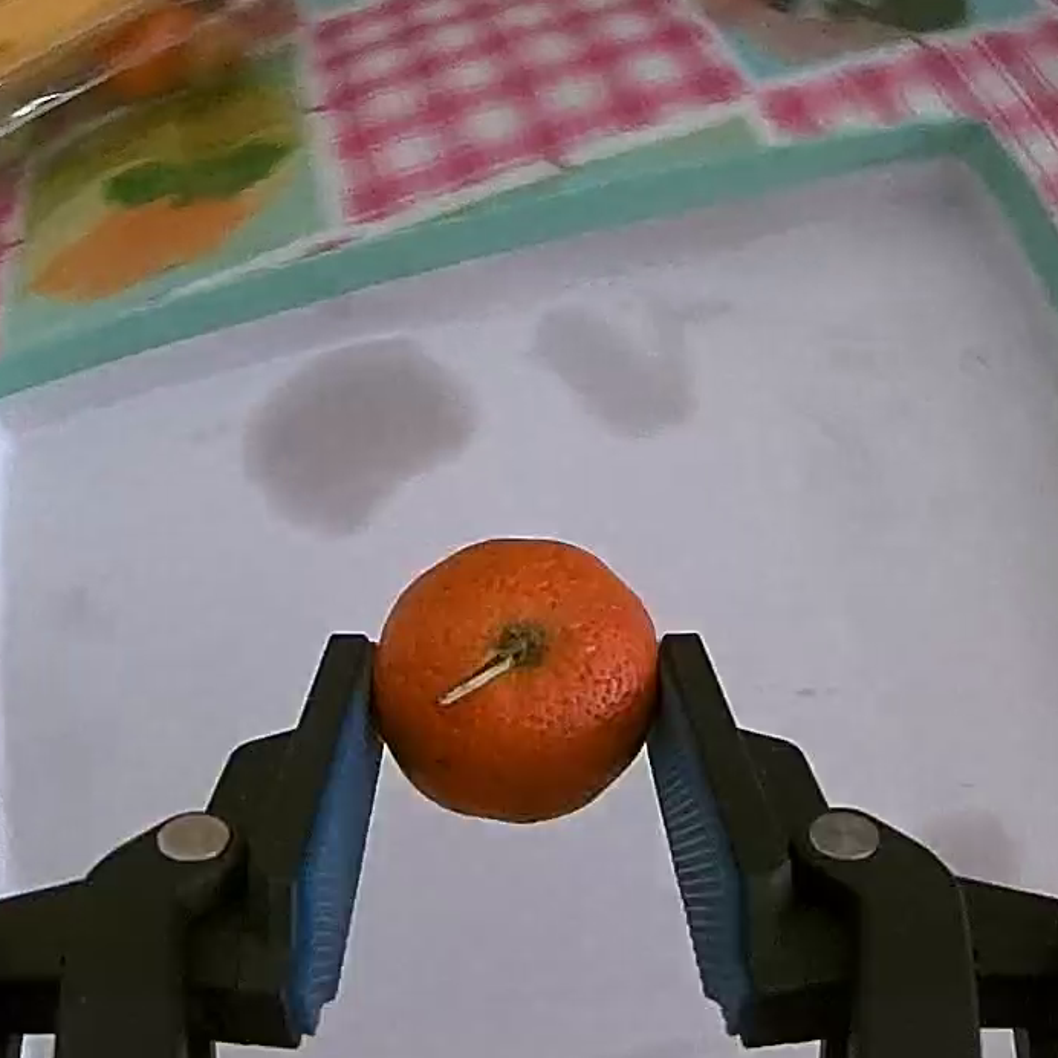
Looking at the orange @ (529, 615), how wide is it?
0.03 metres.
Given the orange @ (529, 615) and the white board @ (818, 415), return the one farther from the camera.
The white board.
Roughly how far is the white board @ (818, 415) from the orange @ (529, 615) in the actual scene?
0.13 metres.
